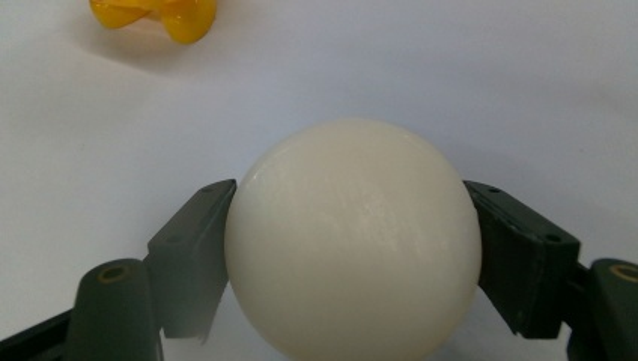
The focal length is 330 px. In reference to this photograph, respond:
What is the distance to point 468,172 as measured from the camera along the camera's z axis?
0.145m

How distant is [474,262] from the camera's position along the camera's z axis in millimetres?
77

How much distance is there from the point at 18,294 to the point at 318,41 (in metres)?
0.200

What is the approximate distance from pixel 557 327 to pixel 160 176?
0.558ft

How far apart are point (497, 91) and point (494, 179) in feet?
0.156

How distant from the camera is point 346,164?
0.250 ft

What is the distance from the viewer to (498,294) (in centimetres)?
7.8

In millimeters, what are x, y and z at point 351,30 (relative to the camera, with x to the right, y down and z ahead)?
(19, -86, 189)

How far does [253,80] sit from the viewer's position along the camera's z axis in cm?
18.6

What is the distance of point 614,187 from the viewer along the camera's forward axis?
5.24 inches

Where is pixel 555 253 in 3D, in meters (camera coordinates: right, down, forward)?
(0.048, 0.015, 0.065)

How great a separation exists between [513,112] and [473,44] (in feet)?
0.147

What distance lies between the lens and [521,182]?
140mm

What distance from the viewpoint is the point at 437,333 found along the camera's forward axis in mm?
71

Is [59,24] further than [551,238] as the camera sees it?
Yes

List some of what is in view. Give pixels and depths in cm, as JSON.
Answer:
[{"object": "cream-white ball", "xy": [352, 241], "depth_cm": 7.0}, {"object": "orange bowl", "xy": [190, 18], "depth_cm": 19.8}]

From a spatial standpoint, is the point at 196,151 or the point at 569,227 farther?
the point at 196,151

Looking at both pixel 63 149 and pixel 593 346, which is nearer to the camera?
pixel 593 346
